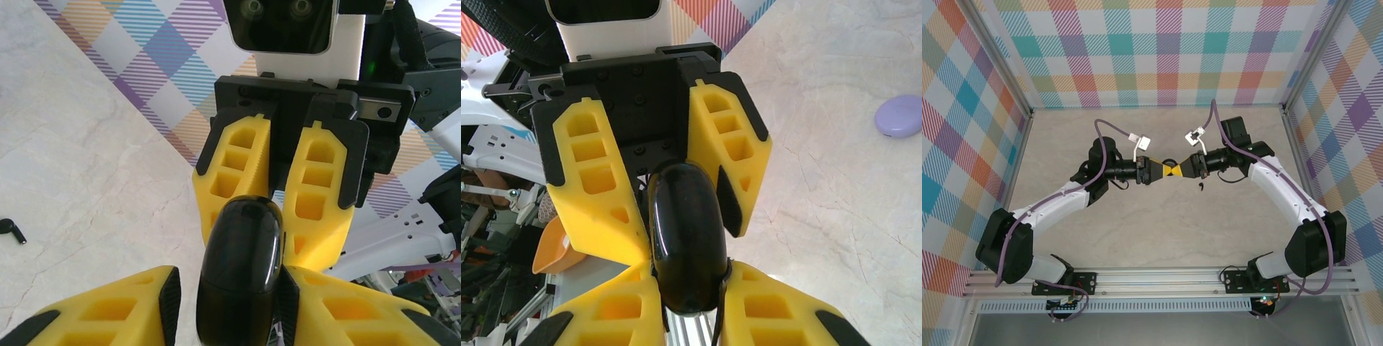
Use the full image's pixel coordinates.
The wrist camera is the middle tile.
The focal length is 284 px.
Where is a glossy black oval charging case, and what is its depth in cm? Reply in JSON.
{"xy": [686, 231], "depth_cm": 7.2}
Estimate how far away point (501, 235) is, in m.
3.44
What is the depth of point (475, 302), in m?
3.02
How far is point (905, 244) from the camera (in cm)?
27.0
